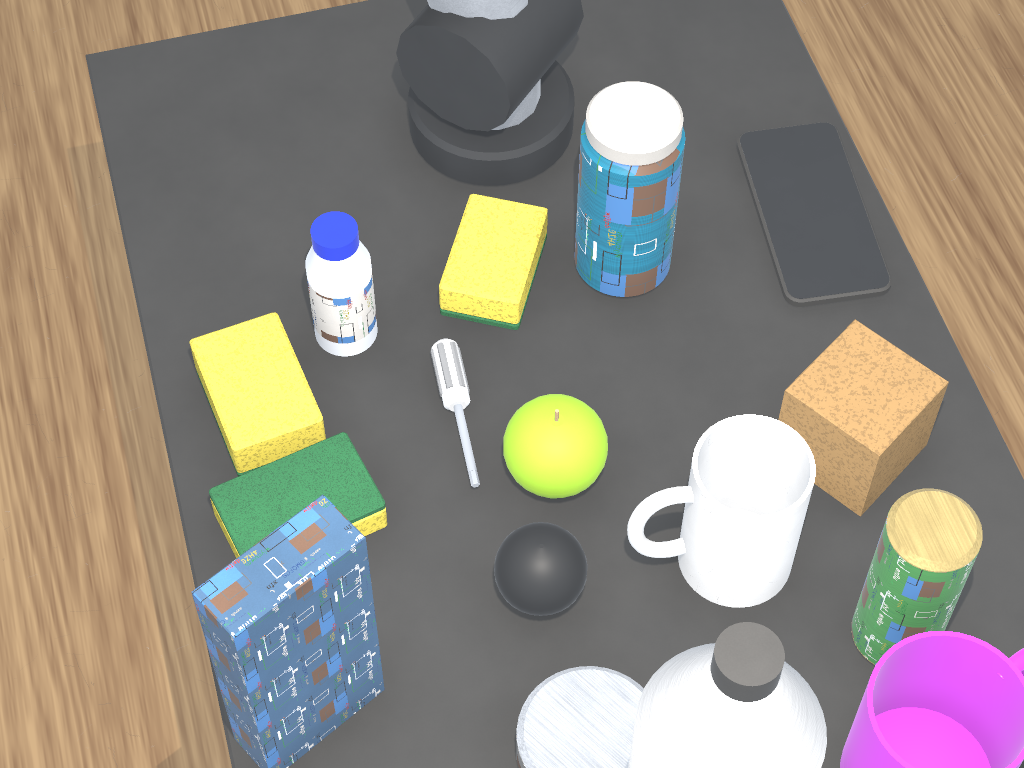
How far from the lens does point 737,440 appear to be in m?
1.118

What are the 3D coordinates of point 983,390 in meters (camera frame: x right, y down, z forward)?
(0.520, 0.007, 2.059)

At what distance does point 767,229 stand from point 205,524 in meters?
0.441

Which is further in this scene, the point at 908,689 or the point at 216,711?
the point at 216,711

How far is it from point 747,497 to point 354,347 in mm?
282

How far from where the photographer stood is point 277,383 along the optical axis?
47.18 inches

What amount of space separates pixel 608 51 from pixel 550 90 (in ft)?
0.304

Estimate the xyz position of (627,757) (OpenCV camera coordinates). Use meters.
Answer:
(0.065, 0.212, 1.058)

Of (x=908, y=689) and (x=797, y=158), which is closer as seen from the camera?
(x=908, y=689)

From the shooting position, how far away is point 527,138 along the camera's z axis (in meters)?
1.319

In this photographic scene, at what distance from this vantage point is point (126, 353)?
2.083 meters

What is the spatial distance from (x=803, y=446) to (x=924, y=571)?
11.0 centimetres

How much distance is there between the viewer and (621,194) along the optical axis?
118.8 cm

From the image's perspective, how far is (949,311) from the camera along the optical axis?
212.0cm

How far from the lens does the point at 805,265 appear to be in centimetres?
129.0

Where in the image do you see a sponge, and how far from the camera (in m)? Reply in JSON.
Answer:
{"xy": [296, 487], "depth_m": 1.164}

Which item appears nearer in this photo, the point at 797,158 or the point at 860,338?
the point at 860,338

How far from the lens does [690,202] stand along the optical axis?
133.2 cm
